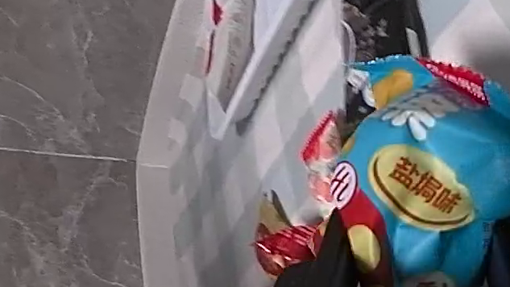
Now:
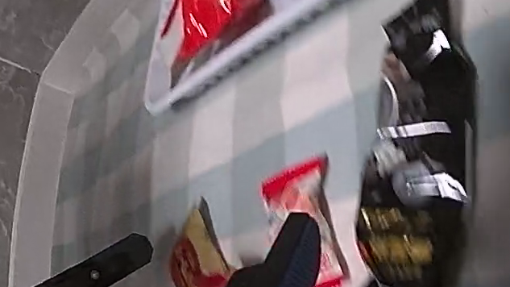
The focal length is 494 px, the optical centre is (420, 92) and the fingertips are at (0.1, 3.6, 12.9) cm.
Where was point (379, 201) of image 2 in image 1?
[357, 112]
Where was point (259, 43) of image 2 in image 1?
[276, 47]
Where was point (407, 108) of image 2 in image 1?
[359, 35]
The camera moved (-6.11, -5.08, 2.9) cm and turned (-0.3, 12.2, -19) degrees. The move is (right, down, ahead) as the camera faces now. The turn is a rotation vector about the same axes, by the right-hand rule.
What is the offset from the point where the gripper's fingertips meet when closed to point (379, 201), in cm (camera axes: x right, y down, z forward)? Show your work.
Same point in image 1: (357, 112)
Lens distortion: small
Corrected for the turn = (357, 112) rotated by (0.3, -12.2, 19) degrees = (244, 70)
Shift in x = 244 - 379 = -135 px
Pixels from centre = 244 - 420 = -176 px
Depth = (focal length * move right - pixels from centre * move ahead) / shift = (494 * (-6.11) - (-176) * 2.9) / (-135) = (-3018.34 - (-510.4)) / (-135) = -2507.94 / (-135) = 18.6 cm
Right of the camera = (x - centre x) * depth / focal length = (379 - 420) * 18.6 / 494 = -1.5 cm
Down from the camera = (y - centre y) * depth / focal length = (201 - 92) * 18.6 / 494 = 4.1 cm
Offset = (right, down, depth) - fingertips = (-1.5, 4.1, 18.6) - (0.1, 3.6, 12.9) = (-1.6, 0.5, 5.7) cm
If I closed now, would that point be between the fingertips? no
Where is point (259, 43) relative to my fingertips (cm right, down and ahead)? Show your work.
Same point in image 1: (276, 47)
Lens distortion: small
Corrected for the turn = (276, 47) rotated by (0.3, -12.2, 19) degrees = (180, -26)
Shift in x = 180 - 259 = -79 px
Pixels from centre = 180 - 420 = -240 px
Depth = (focal length * move right - pixels from centre * move ahead) / shift = (494 * (-6.11) - (-240) * 2.9) / (-79) = (-3018.34 - (-696)) / (-79) = -2322.34 / (-79) = 29.4 cm
Right of the camera ~ -10.0 cm
Down from the camera ~ -3.1 cm
Offset = (right, down, depth) - fingertips = (-10.0, -3.1, 29.4) - (0.1, 3.6, 12.9) = (-10.1, -6.7, 16.5) cm
If I closed now, would that point be between the fingertips? no
